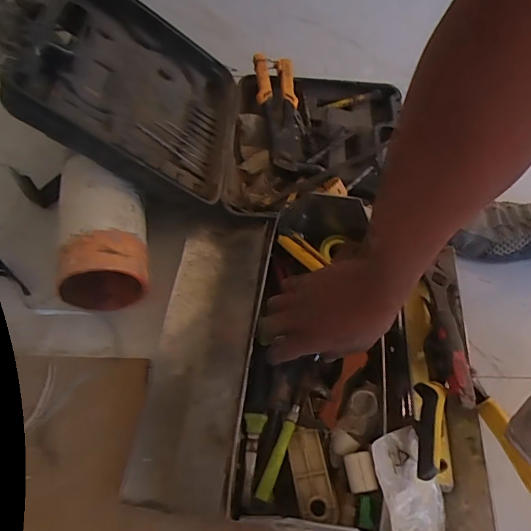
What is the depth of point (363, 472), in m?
0.43
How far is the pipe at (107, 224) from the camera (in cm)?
58.7
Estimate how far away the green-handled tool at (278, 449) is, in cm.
45.2
